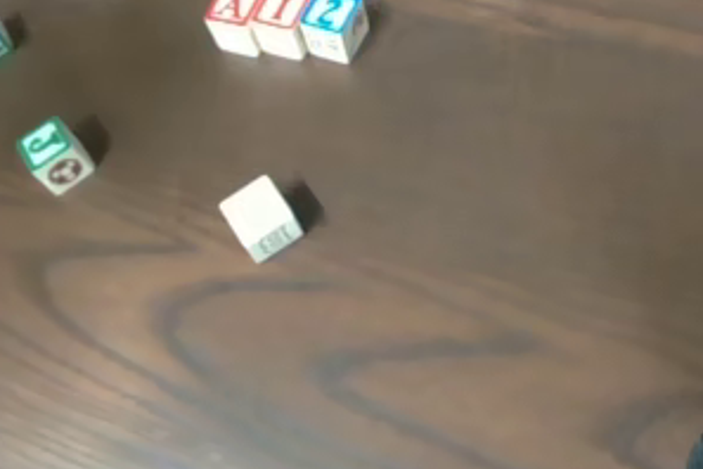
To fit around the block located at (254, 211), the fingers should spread 1.2 in.
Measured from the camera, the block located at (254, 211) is 16.1 in away.
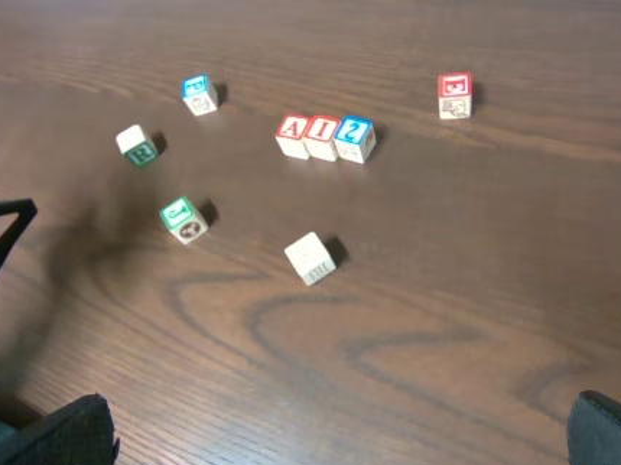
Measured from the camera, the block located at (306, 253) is 16.0 in away.
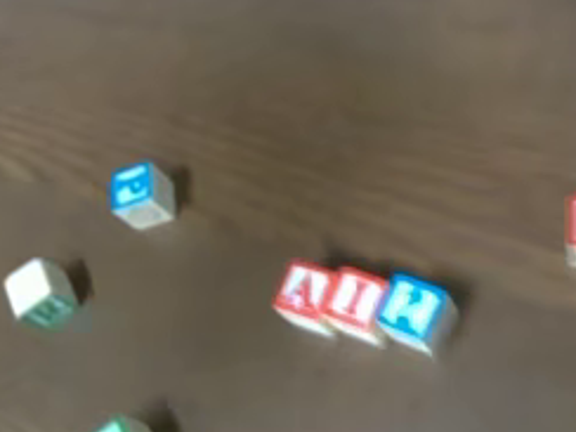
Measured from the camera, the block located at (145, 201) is 19.1 in away.
